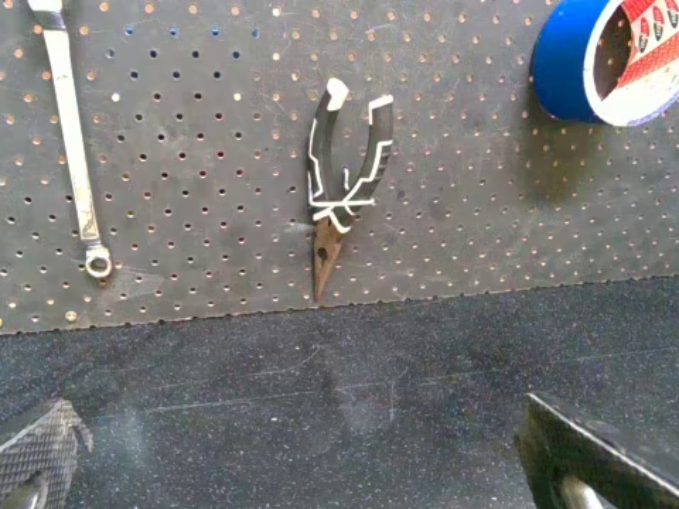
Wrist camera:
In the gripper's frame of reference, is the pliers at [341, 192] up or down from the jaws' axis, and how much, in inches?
Down 1.5 inches
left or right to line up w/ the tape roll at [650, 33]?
Right
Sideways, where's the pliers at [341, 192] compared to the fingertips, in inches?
Right 1.0 inches
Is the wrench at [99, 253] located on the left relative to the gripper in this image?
Yes
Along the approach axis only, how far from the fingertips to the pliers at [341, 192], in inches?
~10.2 inches
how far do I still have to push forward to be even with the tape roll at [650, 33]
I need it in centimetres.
~29.8 centimetres
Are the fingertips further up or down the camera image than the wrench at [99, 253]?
Down
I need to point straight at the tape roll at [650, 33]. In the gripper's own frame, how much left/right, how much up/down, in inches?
Right 9.2 inches / up 2.8 inches
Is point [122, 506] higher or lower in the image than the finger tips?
Lower
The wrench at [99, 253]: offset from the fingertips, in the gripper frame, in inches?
Left 5.8 inches / down 2.8 inches / forward 8.4 inches
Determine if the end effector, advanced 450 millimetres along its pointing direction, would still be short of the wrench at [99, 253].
No
